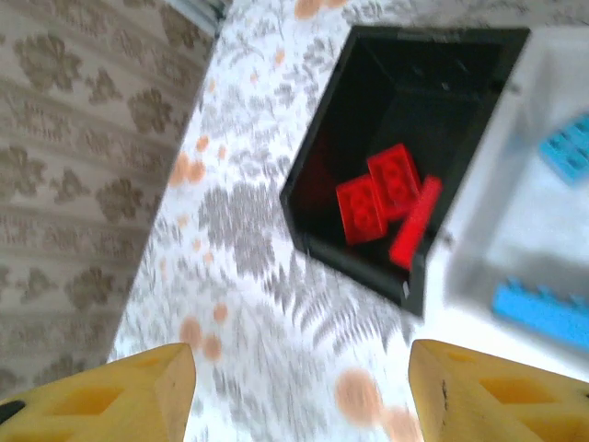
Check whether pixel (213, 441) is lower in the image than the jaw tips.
yes
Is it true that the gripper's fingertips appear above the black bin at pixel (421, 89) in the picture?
no
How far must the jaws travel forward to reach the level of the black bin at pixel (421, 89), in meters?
about 0.246 meters
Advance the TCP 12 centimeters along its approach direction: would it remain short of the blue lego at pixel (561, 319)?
no
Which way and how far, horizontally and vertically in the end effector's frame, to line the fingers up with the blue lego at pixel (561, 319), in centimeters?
14.4 centimeters to the right, 6.0 centimeters down
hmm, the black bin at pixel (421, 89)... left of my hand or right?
right
